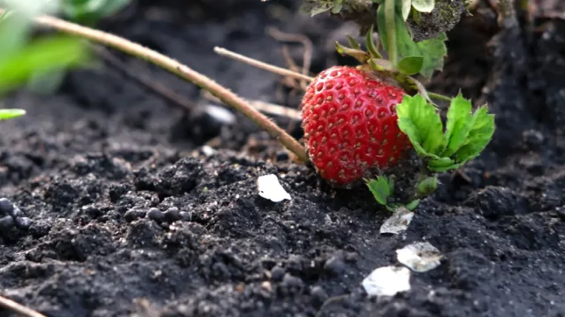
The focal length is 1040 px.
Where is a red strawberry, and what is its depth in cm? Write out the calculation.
Pixel: (351, 124)
Edge pixels: (339, 66), (362, 177)
Apparent span = √((362 - 339)² + (177 - 66)²) = 113 px
Physical span ≈ 3.0 cm
Distance from the camera = focal length · physical span / apparent span = 1040 · 3.0 / 113 = 27.6 cm
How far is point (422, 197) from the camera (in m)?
0.275
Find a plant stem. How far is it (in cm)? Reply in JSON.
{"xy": [158, 63], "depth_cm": 30.6}
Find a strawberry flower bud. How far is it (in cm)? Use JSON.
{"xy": [433, 7], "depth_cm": 26.2}
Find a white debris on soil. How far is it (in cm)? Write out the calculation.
Pixel: (420, 257)
Edge pixels: (397, 255), (441, 258)
Apparent span = √((441 - 397)² + (258 - 255)²) = 44 px
Physical span ≈ 1.1 cm
Distance from the camera = focal length · physical span / apparent span = 1040 · 1.1 / 44 = 26.0 cm
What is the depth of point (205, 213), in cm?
27.1
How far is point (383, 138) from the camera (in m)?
0.271
